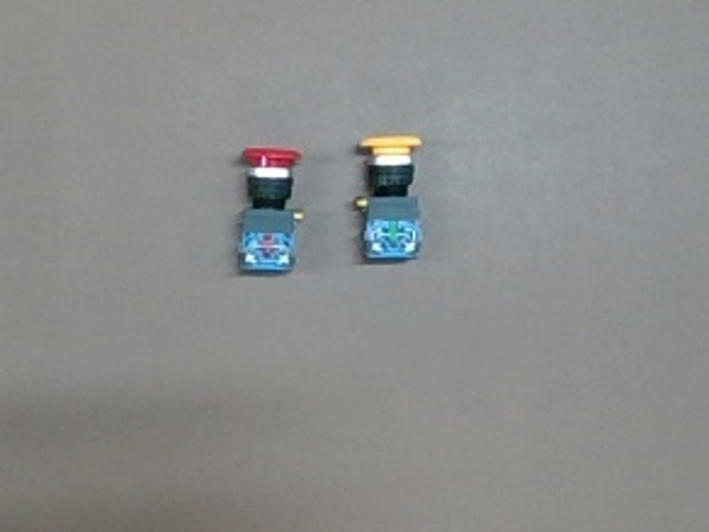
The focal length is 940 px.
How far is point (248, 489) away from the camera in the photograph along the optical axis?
0.623 meters

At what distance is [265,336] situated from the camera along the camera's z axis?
24.47 inches

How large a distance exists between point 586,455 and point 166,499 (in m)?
0.285

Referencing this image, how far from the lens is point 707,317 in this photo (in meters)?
0.643

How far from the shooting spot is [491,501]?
0.635 metres

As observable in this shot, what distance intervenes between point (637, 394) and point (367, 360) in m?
0.183

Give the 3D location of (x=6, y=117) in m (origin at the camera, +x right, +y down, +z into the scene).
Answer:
(-0.228, -0.097, 0.606)

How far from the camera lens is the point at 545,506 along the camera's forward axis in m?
0.638

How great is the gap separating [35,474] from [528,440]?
1.094 ft

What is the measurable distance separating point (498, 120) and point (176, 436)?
29.8 cm

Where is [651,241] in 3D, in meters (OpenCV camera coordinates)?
(0.195, -0.015, 0.639)

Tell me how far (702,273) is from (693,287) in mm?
11

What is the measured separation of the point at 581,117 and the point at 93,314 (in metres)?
0.345

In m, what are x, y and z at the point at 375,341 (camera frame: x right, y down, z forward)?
(0.013, 0.051, 0.627)

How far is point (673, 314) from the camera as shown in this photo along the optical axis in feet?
2.106

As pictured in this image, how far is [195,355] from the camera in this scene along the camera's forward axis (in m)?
0.618

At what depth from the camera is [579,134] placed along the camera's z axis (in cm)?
63.4

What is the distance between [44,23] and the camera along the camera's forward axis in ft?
1.990
